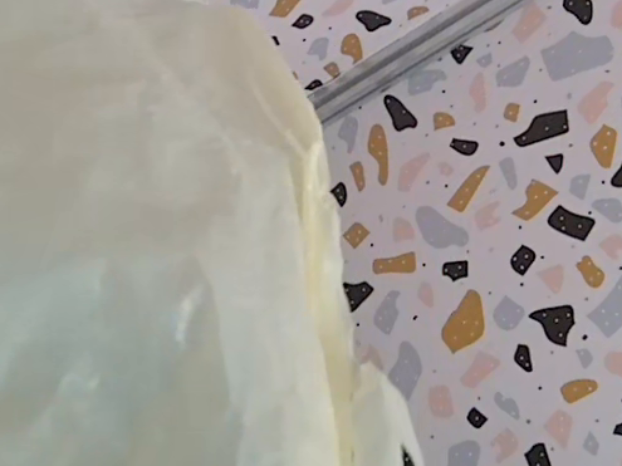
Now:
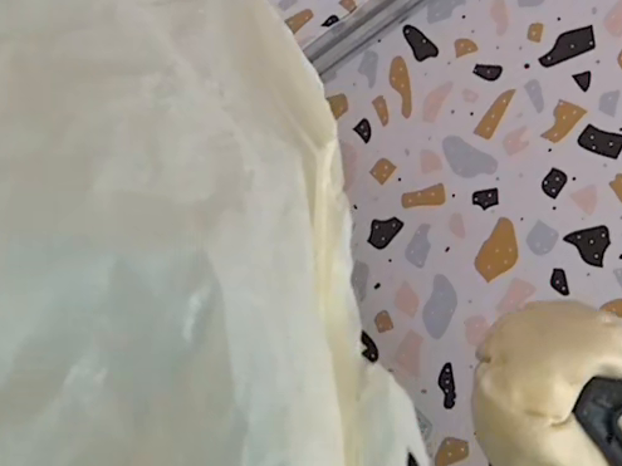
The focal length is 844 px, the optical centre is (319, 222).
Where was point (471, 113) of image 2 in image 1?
[446, 186]
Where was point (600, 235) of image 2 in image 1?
[564, 314]
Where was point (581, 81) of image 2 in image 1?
[553, 162]
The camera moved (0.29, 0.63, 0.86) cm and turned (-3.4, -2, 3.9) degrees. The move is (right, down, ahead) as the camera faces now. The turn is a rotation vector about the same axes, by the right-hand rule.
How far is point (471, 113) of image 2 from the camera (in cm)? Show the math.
Same point in image 1: (446, 186)
Lens distortion: small, but non-square pixels can throw off triangulation
Depth ≈ 90.4 cm
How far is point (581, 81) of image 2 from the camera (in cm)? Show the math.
Same point in image 1: (553, 162)
Lens distortion: small, but non-square pixels can throw off triangulation
Depth ≈ 86.1 cm
